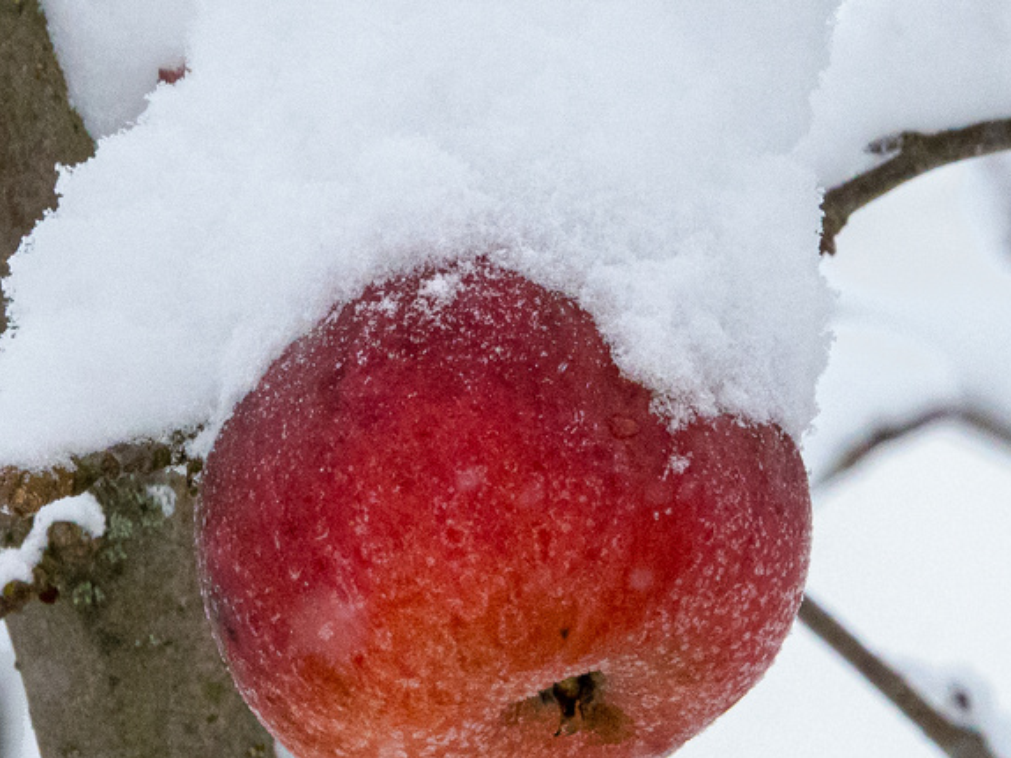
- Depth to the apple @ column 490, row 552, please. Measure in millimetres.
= 261
